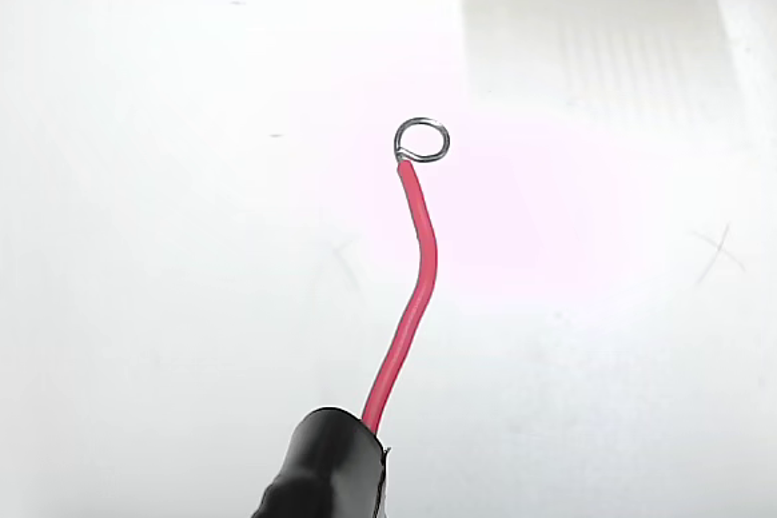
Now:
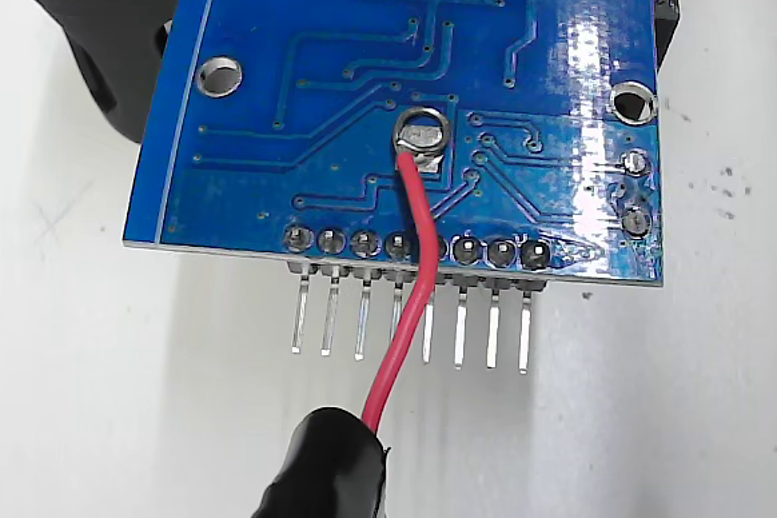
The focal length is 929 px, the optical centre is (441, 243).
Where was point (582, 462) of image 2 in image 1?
[767, 75]
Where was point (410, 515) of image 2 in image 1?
[667, 103]
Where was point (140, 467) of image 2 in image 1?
[461, 84]
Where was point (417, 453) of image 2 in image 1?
[663, 66]
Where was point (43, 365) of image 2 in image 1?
[364, 28]
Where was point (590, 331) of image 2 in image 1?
[752, 6]
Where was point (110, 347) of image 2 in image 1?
[423, 13]
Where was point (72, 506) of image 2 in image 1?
[402, 117]
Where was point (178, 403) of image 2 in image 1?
[486, 43]
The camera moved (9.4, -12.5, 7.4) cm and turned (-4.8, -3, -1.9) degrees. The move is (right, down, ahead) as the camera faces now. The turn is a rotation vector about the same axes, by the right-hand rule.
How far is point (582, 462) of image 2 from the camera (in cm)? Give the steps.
Match in image 1: (767, 75)
Lens distortion: too large to triangulate
Depth by eye ≈ 20.1 cm
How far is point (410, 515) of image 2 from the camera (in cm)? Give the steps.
Match in image 1: (667, 103)
Lens distortion: too large to triangulate
Depth by eye ≈ 19.7 cm
